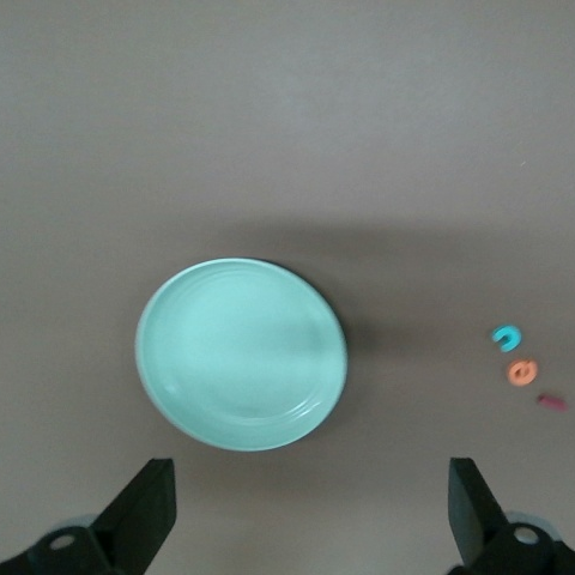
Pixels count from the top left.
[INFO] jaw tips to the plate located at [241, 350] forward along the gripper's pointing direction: 29.1 cm.
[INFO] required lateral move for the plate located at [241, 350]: Left.
